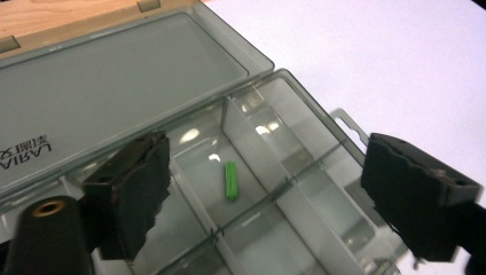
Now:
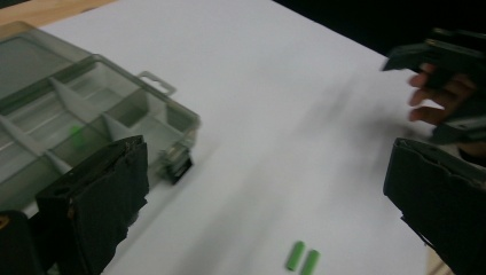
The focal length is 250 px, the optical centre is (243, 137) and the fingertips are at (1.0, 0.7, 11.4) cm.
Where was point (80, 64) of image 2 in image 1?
[258, 77]
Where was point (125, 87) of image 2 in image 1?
[312, 129]
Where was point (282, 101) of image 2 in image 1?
out of view
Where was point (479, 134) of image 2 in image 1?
out of view
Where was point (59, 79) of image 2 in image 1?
[233, 97]
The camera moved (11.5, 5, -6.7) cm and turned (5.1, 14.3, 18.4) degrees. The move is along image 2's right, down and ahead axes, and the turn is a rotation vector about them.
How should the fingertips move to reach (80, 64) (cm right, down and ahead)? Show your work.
In image 1: (258, 77)
Lens distortion: small
Without the rotation = (258, 77) rotated by (-5.1, -14.3, -18.4) degrees = (180, 107)
Disparity in x = 180 - 80 = 100 px
Pixels from centre = 180 - 243 = -63 px
Depth = (focal length * move right - pixels from centre * move ahead) / disparity = (250 * 11.5 - (-63) * (-6.7)) / 100 = (2875 - 422.1) / 100 = 2452.9 / 100 = 24.5 cm
Right of the camera ~ -16.1 cm
Down from the camera ~ -7.3 cm
From the fingertips = (right, down, depth) - fingertips = (-16.1, -7.3, 24.5) - (1.0, 0.7, 11.4) = (-17.1, -8.0, 13.1) cm
Would the fingertips close on that exact spot? no
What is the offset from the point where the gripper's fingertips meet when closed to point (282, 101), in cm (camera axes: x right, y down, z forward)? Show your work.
In image 1: out of view, so can't triangulate
Depth by eye ~ 31.3 cm
Right of the camera = (x - centre x) * depth / focal length = (282 - 243) * 31.3 / 250 = 4.9 cm
Down from the camera = (y - centre y) * depth / focal length = (101 - 137) * 31.3 / 250 = -4.5 cm
From the fingertips = (right, down, depth) - fingertips = (4.9, -4.5, 31.3) - (1.0, 0.7, 11.4) = (3.9, -5.2, 19.9) cm
Would the fingertips close on that exact spot? no
